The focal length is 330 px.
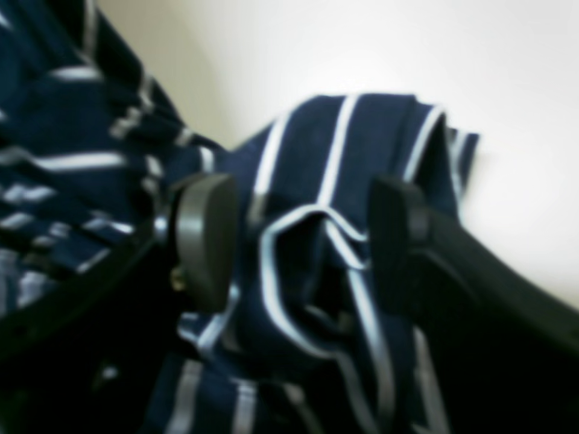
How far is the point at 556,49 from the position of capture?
164mm

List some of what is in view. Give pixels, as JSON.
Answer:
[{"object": "shirt", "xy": [333, 169]}]

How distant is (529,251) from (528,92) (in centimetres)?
8.1

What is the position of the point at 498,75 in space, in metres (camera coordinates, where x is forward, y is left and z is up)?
(0.169, -0.109, 0.074)

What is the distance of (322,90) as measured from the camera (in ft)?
0.619

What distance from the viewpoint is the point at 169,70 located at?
0.213m

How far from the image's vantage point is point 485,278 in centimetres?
6.3

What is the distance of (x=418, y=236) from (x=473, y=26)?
160mm

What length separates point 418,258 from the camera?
7.7cm

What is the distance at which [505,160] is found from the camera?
162mm

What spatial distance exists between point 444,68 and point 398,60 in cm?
2.4

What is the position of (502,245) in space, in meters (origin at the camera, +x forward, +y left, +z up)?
(0.156, -0.103, -0.014)

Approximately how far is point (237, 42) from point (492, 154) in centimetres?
16.0

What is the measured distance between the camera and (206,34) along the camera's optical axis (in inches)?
8.28

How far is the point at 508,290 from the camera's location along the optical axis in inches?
2.33
